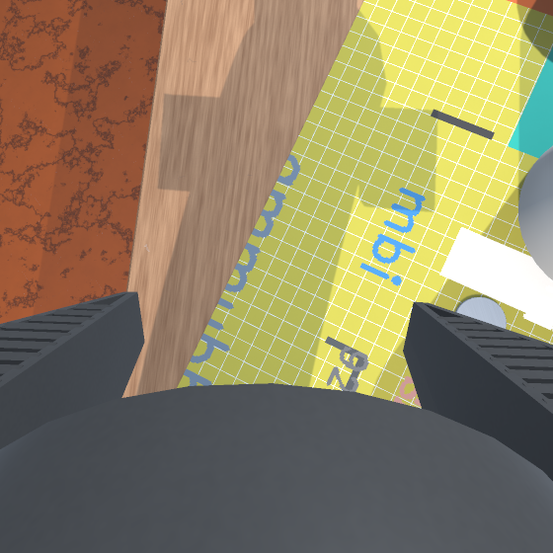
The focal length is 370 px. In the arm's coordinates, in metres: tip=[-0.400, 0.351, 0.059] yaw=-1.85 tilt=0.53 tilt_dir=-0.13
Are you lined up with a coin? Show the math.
Coin: at (483, 311)
Going straight down, the gripper lands at: (291, 316)
Error right in the image ≈ 0.096 m
Error up in the image ≈ 0.007 m
Image right, in the arm's axes = (cos(yaw), sin(yaw)) = (cos(-1.85), sin(-1.85)) = (-0.276, -0.961)
Image up, in the arm's axes = (-sin(yaw), cos(yaw)) = (0.961, -0.276)
Move = error right * image right + error up * image up = 0.096 * (-0.276, -0.961) + 0.007 * (0.961, -0.276) = (-0.020, -0.094) m
Target = tip + move = (-0.400, 0.351) + (-0.020, -0.094) = (-0.420, 0.257) m
Length of the move = sqrt((-0.020)^2 + (-0.094)^2) = 0.096 m
Lined up (within 0.02 m)? 0.096 >= 0.02, so no
